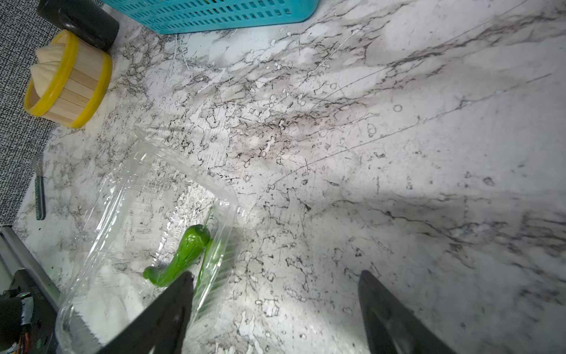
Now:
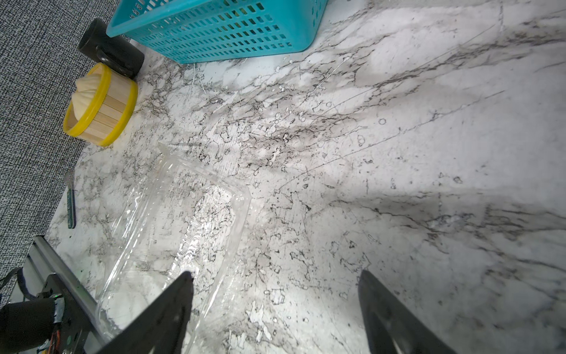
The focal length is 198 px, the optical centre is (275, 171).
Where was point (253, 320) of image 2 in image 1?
[243, 333]
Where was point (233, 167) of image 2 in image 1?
[220, 157]
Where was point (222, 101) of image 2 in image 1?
[208, 79]
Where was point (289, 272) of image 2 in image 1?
[285, 280]
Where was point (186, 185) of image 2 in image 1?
[167, 175]
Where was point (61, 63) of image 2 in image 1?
[20, 29]
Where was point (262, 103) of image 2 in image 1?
[254, 82]
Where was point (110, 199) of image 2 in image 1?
[83, 188]
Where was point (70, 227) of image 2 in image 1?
[39, 218]
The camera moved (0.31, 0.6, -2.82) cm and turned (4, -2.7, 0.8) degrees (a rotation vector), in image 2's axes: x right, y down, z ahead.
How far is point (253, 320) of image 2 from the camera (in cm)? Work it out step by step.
In image 1: (243, 333)
Lens distortion: small, but non-square pixels can throw off triangulation
Depth by eye ≈ 17.6 cm
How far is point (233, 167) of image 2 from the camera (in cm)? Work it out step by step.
In image 1: (220, 157)
Lens distortion: small
Corrected for the turn = (220, 157) rotated by (-4, 2.7, -0.8) degrees = (230, 172)
Disparity in y = 172 - 167 = 5 px, too small to triangulate
Depth by eye ≈ 24.5 cm
